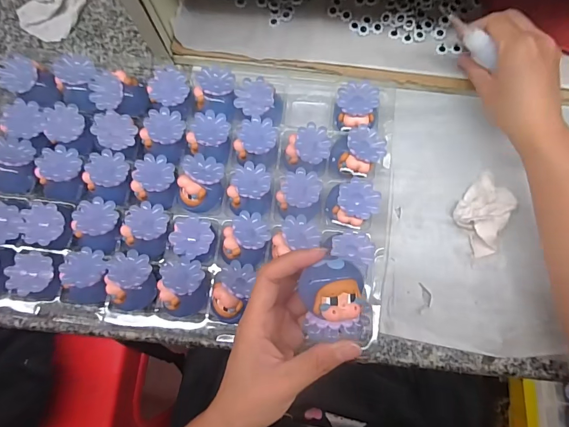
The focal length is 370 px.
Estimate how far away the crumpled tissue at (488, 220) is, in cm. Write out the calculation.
Opposite edges: (515, 197), (471, 249)
Actual span: about 6.5 cm
Span in the image = sqrt((515 - 471)^2 + (249 - 197)^2) = 68 px
Distance from the camera = focal length * actual span / span in the image = 370 * 6.5 / 68 = 35.4 cm
